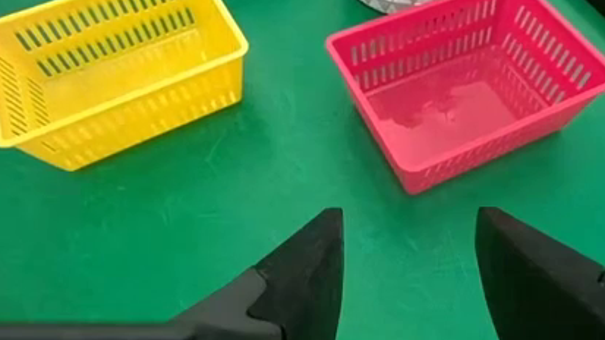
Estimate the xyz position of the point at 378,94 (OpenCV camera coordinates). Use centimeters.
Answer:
(5.5, -5.5, 33.6)

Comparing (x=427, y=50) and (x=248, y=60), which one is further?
(x=248, y=60)

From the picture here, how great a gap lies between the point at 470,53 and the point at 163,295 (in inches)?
10.44

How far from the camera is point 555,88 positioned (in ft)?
0.989

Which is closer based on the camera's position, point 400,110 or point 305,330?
point 305,330

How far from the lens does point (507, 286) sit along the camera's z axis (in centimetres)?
8.4

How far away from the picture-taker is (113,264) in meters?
0.294

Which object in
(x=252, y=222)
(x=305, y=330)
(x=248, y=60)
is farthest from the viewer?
(x=248, y=60)

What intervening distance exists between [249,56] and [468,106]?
0.558 ft

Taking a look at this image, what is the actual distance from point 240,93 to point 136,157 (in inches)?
3.19

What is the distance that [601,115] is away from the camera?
308 mm

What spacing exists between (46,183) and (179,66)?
12.0 cm

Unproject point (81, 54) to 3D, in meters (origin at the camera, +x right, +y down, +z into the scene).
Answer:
(-0.161, -0.085, 0.367)

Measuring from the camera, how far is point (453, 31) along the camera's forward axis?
32.3cm

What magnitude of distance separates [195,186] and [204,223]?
27 millimetres

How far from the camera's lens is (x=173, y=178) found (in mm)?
320

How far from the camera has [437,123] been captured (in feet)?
1.045

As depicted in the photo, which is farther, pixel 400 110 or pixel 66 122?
pixel 400 110

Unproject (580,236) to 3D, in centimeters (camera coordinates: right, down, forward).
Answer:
(16.7, 4.0, 26.7)

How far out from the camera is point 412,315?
257 mm

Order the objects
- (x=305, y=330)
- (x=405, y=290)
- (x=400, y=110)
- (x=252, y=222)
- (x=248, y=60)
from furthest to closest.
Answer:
1. (x=248, y=60)
2. (x=400, y=110)
3. (x=252, y=222)
4. (x=405, y=290)
5. (x=305, y=330)

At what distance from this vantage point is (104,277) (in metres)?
0.291

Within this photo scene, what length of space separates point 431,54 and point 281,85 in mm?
112
